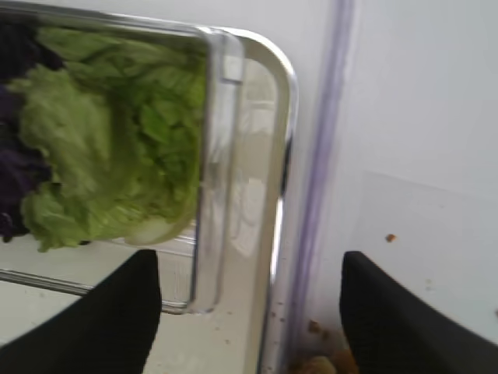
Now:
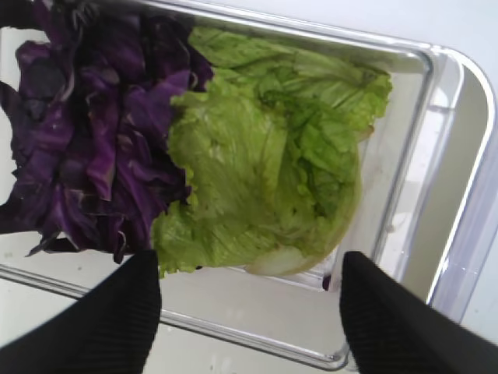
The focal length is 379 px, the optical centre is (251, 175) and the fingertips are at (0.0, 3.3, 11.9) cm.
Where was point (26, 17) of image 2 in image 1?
out of view
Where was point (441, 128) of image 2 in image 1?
[237, 96]
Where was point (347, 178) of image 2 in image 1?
[183, 147]
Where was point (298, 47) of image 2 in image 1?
[126, 38]
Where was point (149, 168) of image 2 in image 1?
[19, 153]
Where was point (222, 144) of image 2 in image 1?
[63, 124]
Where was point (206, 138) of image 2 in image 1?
[51, 121]
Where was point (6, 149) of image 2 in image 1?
out of view
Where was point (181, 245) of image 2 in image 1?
[57, 220]
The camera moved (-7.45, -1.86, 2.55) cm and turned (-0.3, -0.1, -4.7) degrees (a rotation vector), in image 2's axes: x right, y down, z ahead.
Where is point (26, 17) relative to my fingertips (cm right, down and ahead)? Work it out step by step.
Same point in image 1: out of view, so can't triangulate
Depth ≈ 17.9 cm
Right of the camera = (x - centre x) * depth / focal length = (26 - 251) * 17.9 / 379 = -10.6 cm
Down from the camera = (y - centre y) * depth / focal length = (17 - 175) * 17.9 / 379 = -7.5 cm
From the fingertips = (right, down, depth) - fingertips = (-10.6, -7.5, 17.9) - (0.0, 3.3, 11.9) = (-10.6, -10.8, 6.0) cm
Between the fingers? no
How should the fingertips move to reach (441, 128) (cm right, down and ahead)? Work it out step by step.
Same point in image 1: (237, 96)
Lens distortion: small
With the camera's turn undone = (237, 96) rotated by (0.3, 0.1, 4.7) degrees = (244, 93)
Parallax in x = 244 - 441 = -197 px
Pixels from centre = 244 - 251 = -7 px
Depth = (focal length * move right - pixels from centre * move ahead) / parallax = (379 * (-7.45) - (-7) * 2.55) / (-197) = (-2823.55 - (-17.85)) / (-197) = -2805.7 / (-197) = 14.2 cm
Right of the camera = (x - centre x) * depth / focal length = (441 - 251) * 14.2 / 379 = 7.1 cm
Down from the camera = (y - centre y) * depth / focal length = (128 - 175) * 14.2 / 379 = -1.8 cm
From the fingertips = (right, down, depth) - fingertips = (7.1, -1.8, 14.2) - (0.0, 3.3, 11.9) = (7.1, -5.1, 2.3) cm
Between the fingers? no
